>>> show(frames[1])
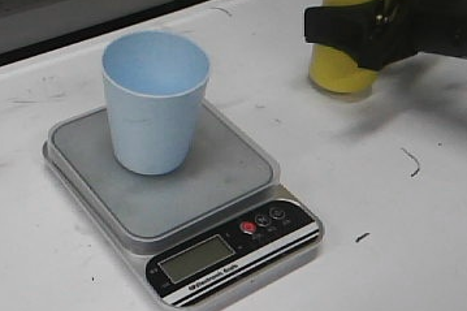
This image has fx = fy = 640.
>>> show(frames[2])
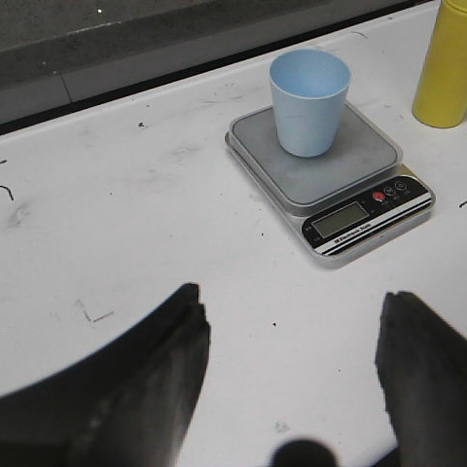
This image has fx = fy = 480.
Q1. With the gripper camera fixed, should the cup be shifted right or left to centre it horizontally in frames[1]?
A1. right

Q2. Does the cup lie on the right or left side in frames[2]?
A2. right

